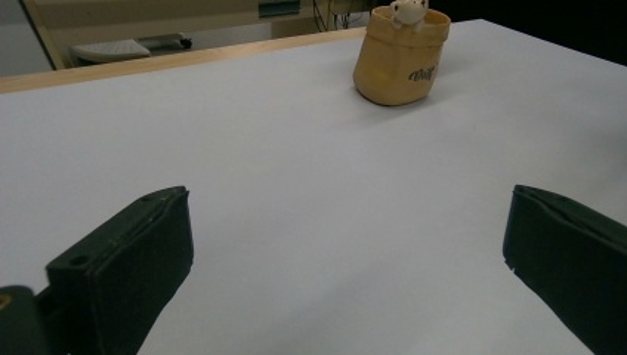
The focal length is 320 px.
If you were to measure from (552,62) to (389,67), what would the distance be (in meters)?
0.32

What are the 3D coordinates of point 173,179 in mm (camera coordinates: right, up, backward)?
(-98, -2, -224)

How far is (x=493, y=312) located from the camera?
16.4cm

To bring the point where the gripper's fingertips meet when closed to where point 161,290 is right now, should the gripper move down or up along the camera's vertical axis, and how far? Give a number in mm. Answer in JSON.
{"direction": "down", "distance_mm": 19}

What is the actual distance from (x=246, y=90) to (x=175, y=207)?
274mm

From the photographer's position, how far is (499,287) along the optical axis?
0.17m

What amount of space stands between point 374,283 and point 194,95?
0.25 metres

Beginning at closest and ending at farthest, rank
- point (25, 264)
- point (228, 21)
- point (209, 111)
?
point (25, 264), point (209, 111), point (228, 21)

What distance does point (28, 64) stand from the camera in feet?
3.54

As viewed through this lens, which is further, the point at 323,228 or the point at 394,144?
the point at 394,144

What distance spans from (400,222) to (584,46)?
72.3 cm

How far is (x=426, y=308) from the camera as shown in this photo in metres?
0.16

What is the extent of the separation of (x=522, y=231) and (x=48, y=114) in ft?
1.14

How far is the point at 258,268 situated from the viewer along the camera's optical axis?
0.17m

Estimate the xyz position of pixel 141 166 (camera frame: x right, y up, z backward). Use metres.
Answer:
(-0.125, 0.008, -0.231)

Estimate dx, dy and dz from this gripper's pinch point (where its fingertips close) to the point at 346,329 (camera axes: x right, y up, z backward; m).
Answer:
(0.006, -0.065, -0.040)

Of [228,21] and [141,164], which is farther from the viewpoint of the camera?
[228,21]

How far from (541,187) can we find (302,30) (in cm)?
173.4

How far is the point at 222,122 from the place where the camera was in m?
0.28

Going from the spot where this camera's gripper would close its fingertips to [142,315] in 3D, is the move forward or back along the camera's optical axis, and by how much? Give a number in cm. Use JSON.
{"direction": "back", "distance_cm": 4.7}

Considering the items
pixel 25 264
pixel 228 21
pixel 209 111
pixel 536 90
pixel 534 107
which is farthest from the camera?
pixel 228 21

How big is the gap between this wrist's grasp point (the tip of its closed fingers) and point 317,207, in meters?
0.10

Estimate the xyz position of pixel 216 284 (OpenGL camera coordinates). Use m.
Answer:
(-0.050, -0.056, -0.166)

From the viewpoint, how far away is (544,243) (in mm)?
72

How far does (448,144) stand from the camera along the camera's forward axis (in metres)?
0.28

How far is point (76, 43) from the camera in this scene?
3.762 ft

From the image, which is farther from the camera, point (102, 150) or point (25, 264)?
point (102, 150)
